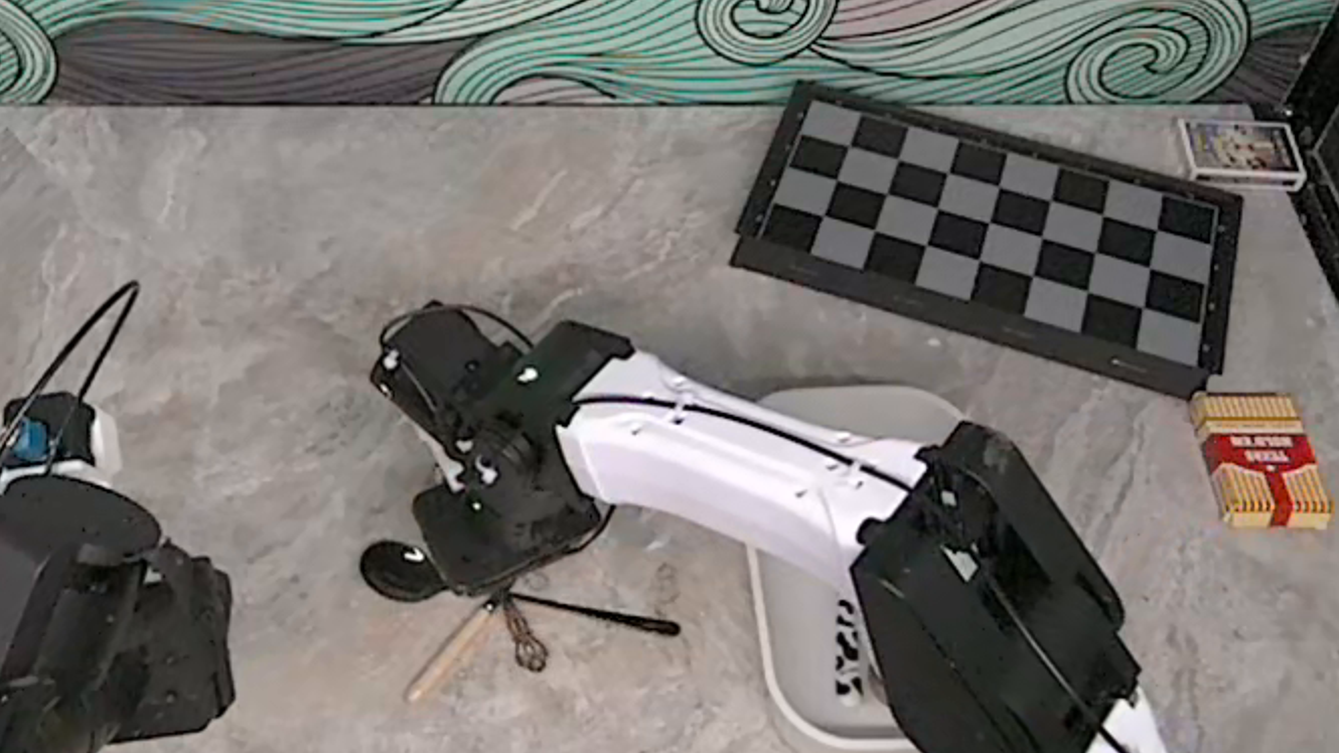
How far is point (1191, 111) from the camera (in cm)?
125.7
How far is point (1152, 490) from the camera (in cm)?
101.6
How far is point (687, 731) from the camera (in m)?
0.90
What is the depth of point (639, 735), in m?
0.90
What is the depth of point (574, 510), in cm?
72.7
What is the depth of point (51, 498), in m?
0.52
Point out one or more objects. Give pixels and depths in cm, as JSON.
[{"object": "black grey chessboard box", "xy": [907, 210], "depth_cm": 112.0}]
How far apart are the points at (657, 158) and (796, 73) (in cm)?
14.0
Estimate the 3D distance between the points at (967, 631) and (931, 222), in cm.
58.2
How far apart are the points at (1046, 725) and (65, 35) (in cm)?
94.4
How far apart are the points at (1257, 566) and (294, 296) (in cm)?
70.4
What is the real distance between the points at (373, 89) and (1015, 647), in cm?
79.4
